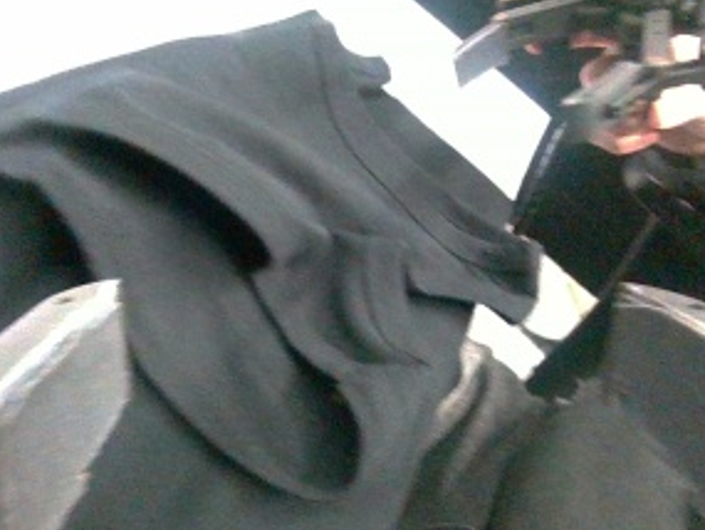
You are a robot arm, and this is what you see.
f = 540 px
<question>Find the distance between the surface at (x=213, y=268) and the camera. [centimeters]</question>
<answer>21.4 cm</answer>
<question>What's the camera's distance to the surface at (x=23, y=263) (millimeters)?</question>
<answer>169 mm</answer>
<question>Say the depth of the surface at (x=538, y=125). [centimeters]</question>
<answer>54.3 cm</answer>
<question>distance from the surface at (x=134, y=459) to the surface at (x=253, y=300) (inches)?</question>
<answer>3.1 in</answer>
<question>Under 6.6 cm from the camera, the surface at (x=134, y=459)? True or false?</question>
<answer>false</answer>
